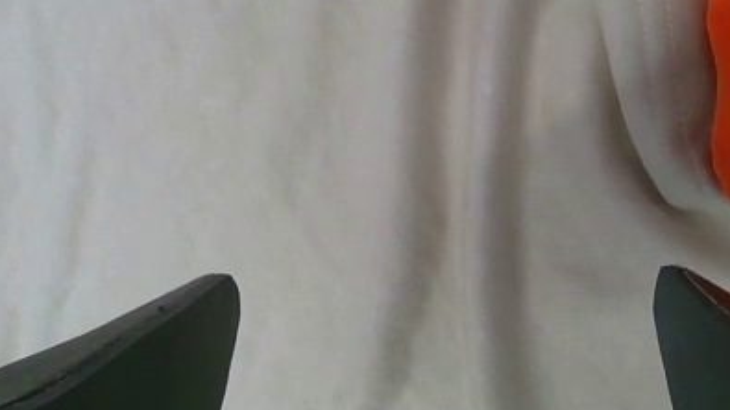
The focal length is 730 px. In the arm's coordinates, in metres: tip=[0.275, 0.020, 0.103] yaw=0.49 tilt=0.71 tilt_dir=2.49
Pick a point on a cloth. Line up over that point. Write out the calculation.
Cloth: pixel (328, 26)
Spot straight below the gripper: (540, 199)
Offset right in the image: about -0.067 m
Offset up in the image: about 0.051 m
Image right, in the arm's axes = (cos(yaw), sin(yaw)) = (cos(0.49), sin(0.49)) = (0.882, 0.471)
Image up, in the arm's axes = (-sin(yaw), cos(yaw)) = (-0.471, 0.882)
Move = offset right * image right + offset up * image up = -0.067 * (0.882, 0.471) + 0.051 * (-0.471, 0.882) = (-0.083, 0.013) m
New position = tip + move = (0.275, 0.020) + (-0.083, 0.013) = (0.192, 0.033) m
Distance to move = sqrt((-0.083)^2 + 0.013^2) = 0.084 m
Lined up already (within 0.02 m)? 0.084 >= 0.02, so no
